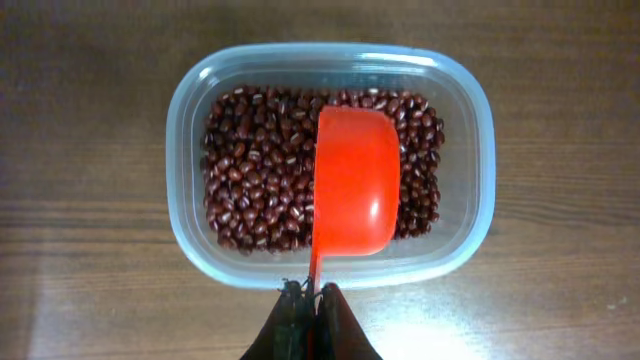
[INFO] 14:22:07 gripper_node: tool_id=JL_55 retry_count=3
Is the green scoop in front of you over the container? The scoop is red, not green.
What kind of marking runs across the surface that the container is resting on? It has brown wood-grain streaks running across it.
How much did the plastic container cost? I can't tell that from a photo.
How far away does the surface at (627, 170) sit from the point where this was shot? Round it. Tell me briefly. 0.26 metres or so.
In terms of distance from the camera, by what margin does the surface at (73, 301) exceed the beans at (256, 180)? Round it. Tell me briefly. Roughly 0.04 metres farther from the camera.
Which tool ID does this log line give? The tool ID is JL_55.
